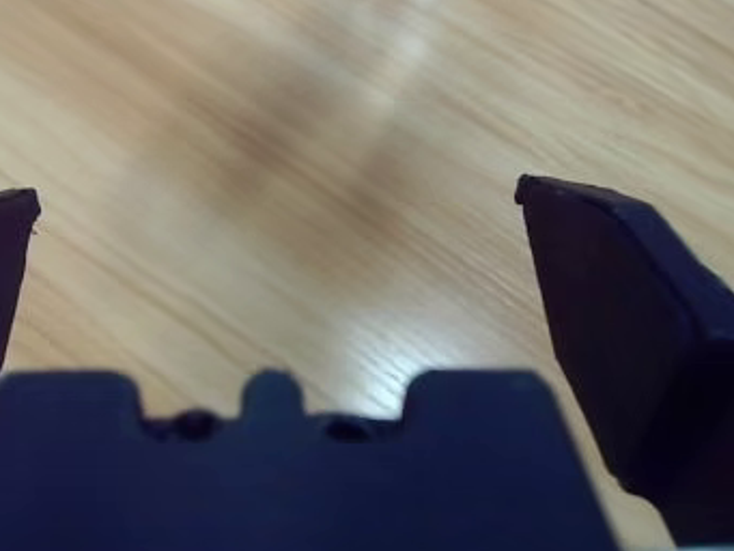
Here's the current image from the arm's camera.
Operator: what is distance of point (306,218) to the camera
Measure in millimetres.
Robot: ~286 millimetres.
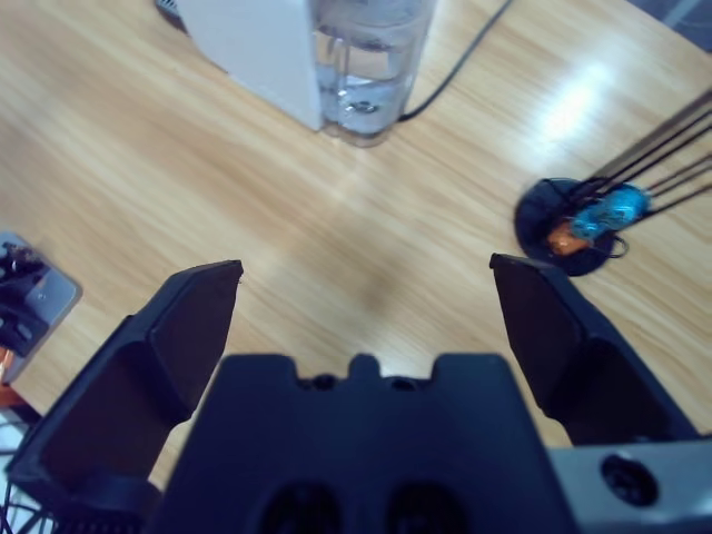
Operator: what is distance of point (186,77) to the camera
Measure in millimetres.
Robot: ~372 millimetres.
